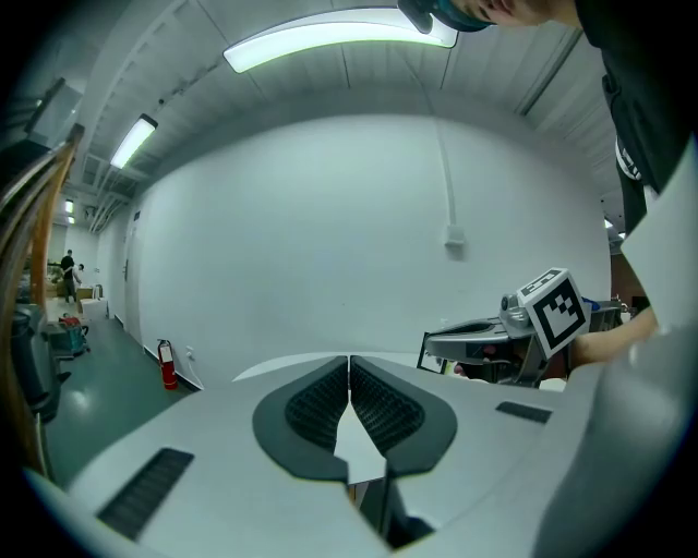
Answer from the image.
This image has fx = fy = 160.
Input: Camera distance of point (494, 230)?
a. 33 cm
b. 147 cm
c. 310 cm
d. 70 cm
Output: d
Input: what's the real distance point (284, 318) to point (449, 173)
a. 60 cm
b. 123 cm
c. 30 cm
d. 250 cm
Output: b
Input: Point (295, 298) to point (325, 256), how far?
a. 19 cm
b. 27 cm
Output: b
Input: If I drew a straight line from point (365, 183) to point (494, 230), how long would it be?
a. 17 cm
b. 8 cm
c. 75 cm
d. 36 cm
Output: c
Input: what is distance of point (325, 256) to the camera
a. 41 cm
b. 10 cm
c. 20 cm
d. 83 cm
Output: d
